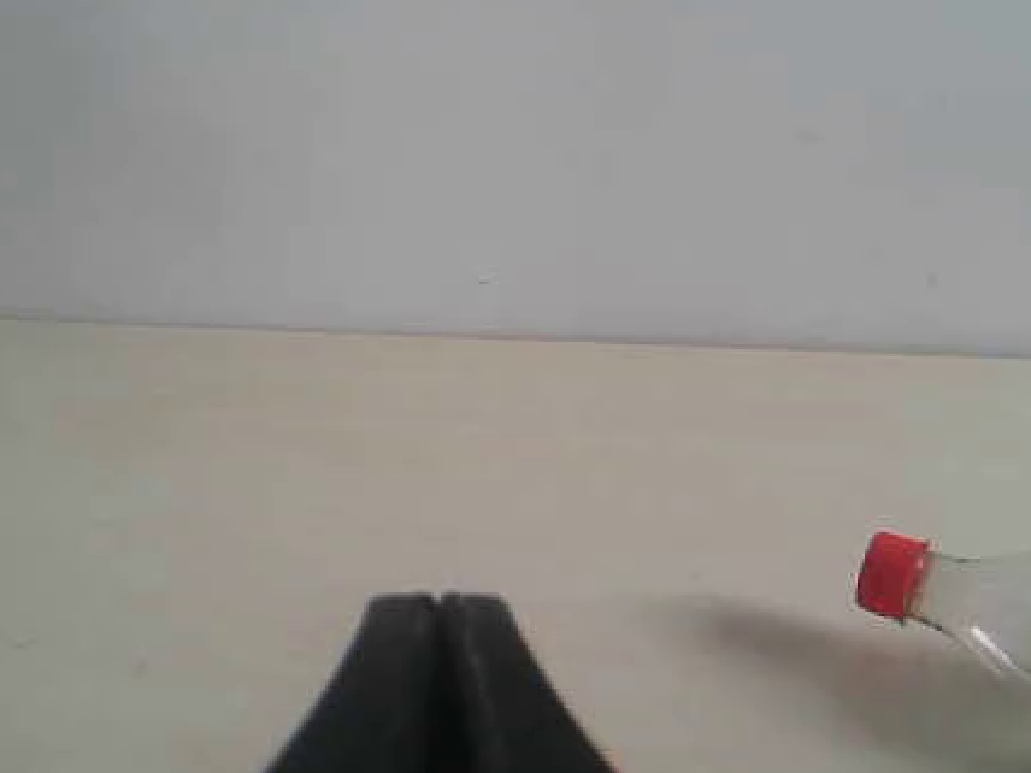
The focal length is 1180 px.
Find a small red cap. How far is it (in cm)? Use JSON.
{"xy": [892, 562], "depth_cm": 39.9}
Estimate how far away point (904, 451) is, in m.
0.556
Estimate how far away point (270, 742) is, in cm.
39.5
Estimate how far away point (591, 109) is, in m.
0.599
